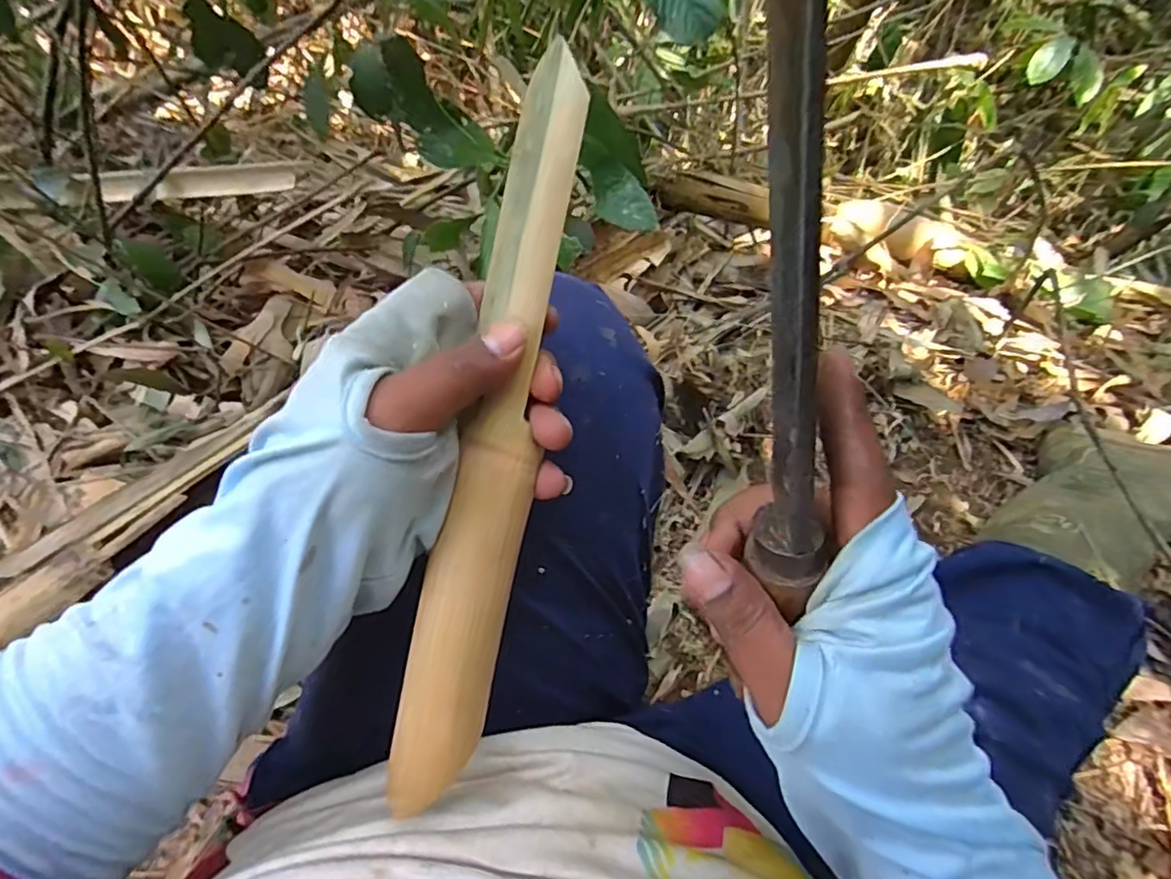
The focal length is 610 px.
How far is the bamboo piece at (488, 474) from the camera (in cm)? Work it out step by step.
Opposite edges: (568, 44), (408, 820)
Physical size ≈ 32.1 cm
Apparent size = √((568 - 408)² + (820 - 44)²) = 792 px
Distance from the camera = focal length · physical size / apparent size = 610 · 32.1 / 792 = 24.7 cm
